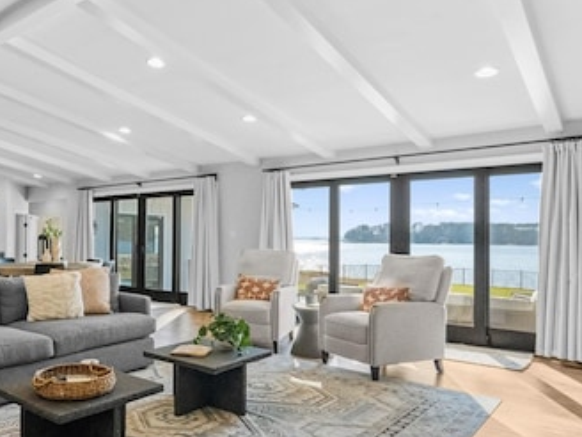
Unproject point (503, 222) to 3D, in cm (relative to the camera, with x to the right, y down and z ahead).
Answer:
(218, 6, 610)

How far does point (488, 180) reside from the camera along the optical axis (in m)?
6.18

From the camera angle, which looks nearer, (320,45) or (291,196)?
(320,45)

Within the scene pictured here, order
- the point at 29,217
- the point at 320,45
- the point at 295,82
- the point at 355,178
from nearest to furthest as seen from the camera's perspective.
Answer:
1. the point at 320,45
2. the point at 295,82
3. the point at 355,178
4. the point at 29,217

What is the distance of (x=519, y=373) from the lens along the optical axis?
4.92m

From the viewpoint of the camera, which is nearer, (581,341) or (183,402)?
(183,402)

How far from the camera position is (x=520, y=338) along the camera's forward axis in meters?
5.98

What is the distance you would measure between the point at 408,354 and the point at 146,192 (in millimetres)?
5839

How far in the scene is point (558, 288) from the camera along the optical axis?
546 centimetres

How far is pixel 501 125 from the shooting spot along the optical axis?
5.68 meters

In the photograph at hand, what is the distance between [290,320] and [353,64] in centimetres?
264

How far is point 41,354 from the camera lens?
3256mm

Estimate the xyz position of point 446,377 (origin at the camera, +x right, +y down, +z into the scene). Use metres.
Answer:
(1.23, 1.33, 4.61)

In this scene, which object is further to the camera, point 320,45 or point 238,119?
point 238,119

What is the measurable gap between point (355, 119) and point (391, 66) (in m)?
1.29

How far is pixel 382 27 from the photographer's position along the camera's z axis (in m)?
3.76

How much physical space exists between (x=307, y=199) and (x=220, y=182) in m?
1.47

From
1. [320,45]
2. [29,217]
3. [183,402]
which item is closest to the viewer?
[183,402]

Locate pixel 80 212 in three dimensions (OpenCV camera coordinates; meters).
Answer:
(-4.11, -0.12, 9.44)

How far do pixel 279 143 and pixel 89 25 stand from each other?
3234 mm

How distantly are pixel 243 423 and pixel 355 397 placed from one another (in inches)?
40.7

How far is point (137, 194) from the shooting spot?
9019 mm

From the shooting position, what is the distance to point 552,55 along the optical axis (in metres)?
4.26
